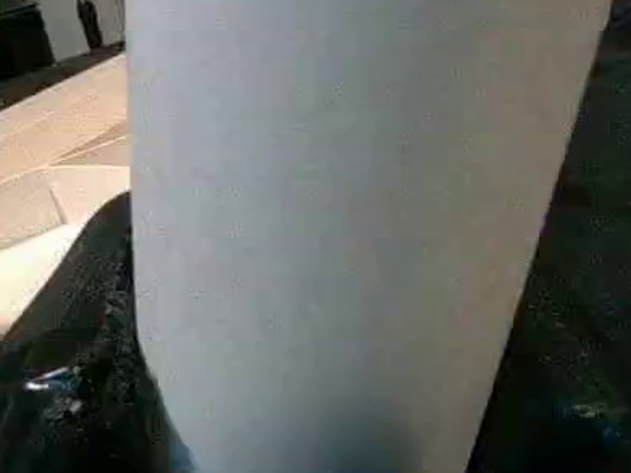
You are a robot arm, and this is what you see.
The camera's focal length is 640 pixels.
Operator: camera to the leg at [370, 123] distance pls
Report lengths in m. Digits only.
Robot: 0.048
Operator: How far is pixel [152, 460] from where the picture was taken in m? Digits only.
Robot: 0.074
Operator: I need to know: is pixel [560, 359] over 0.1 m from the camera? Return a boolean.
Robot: false
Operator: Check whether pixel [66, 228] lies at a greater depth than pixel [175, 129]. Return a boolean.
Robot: true
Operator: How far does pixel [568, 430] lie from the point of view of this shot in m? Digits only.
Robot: 0.067
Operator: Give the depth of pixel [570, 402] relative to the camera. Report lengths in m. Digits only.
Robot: 0.067
